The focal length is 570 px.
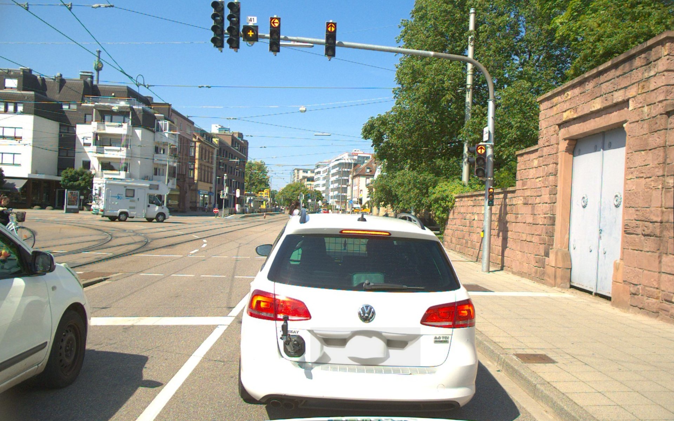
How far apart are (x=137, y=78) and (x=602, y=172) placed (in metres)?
15.3

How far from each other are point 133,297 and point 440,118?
57.5 ft

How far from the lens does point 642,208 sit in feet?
27.9

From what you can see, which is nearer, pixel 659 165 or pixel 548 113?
pixel 659 165

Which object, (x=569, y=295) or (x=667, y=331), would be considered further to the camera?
(x=569, y=295)

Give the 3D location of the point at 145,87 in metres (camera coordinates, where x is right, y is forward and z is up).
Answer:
(-6.92, 19.85, 3.98)

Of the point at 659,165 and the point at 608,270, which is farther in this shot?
the point at 608,270

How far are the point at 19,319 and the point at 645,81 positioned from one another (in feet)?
28.4

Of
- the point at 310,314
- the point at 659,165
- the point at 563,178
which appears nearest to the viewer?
the point at 310,314

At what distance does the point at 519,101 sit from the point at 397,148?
29.0ft

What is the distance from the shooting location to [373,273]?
3707 mm

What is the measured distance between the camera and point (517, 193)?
14.3 metres

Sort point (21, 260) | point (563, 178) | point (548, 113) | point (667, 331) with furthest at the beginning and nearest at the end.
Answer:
1. point (548, 113)
2. point (563, 178)
3. point (667, 331)
4. point (21, 260)

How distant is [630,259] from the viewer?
8782 mm

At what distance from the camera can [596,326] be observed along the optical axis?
283 inches

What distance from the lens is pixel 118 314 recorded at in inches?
306

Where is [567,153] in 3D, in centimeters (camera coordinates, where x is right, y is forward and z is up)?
(461, 1160, 104)

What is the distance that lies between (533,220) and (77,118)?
68.5 meters

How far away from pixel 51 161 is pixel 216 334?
230 ft

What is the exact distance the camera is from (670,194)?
26.0ft

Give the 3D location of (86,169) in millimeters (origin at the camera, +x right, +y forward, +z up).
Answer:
(-31507, 69792, 4455)

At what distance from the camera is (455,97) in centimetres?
2495

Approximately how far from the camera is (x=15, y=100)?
6366 centimetres
